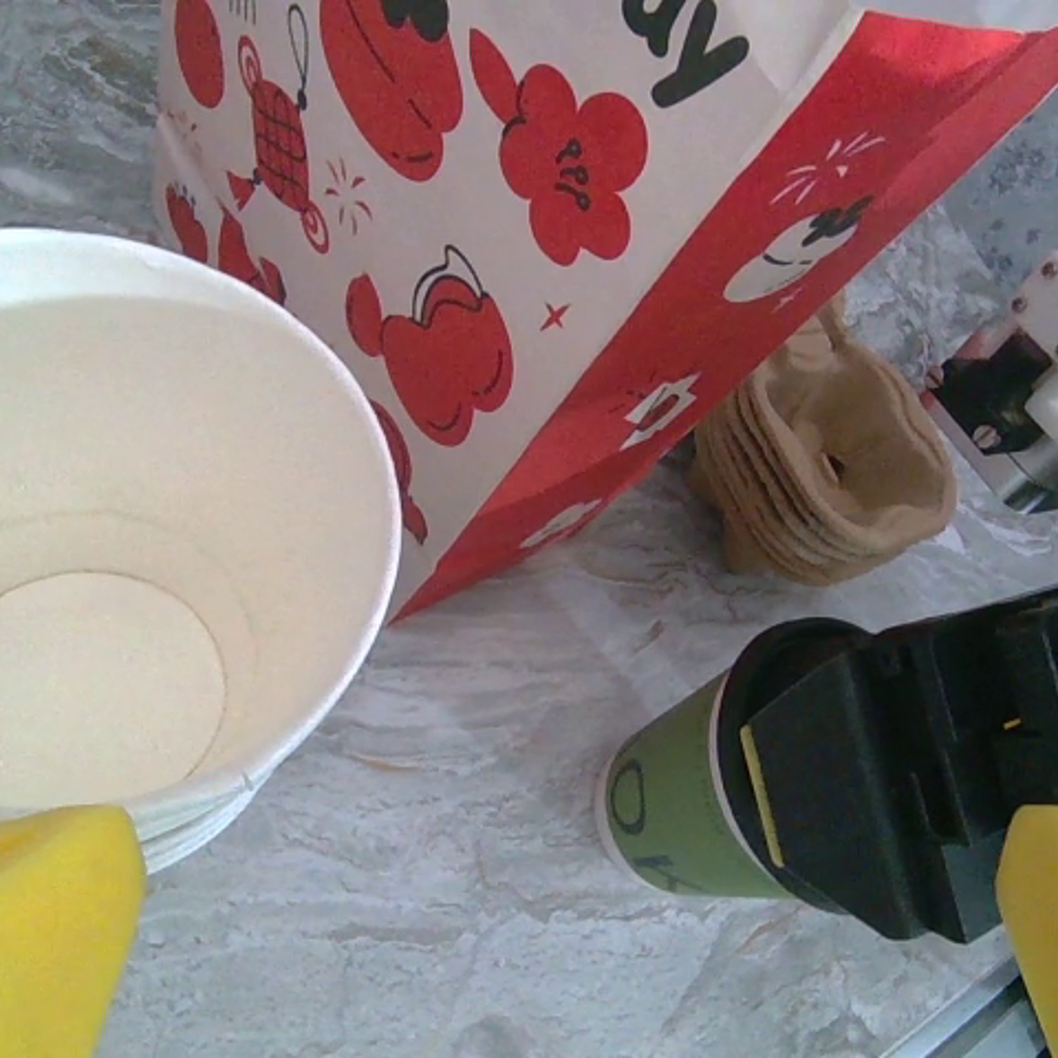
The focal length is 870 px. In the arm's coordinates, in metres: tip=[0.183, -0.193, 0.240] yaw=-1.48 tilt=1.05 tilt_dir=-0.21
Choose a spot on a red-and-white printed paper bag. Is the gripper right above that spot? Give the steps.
Red-and-white printed paper bag: pixel (549, 219)
Where the gripper would land: (243, 968)
Offset right in the image ≈ 0.010 m
Offset up in the image ≈ 0.136 m
Image right, in the arm's axes = (cos(yaw), sin(yaw)) = (cos(-1.48), sin(-1.48)) = (0.091, -0.996)
Image up, in the arm's axes = (-sin(yaw), cos(yaw)) = (0.996, 0.091)
Move = offset right × image right + offset up × image up = 0.010 × (0.091, -0.996) + 0.136 × (0.996, 0.091) = (0.136, 0.002) m
Goal = tip + move = (0.183, -0.193) + (0.136, 0.002) = (0.319, -0.191) m
Distance to move = √(0.136² + 0.002²) = 0.136 m
Lined up (within 0.02 m)? 0.136 ≥ 0.02, so no
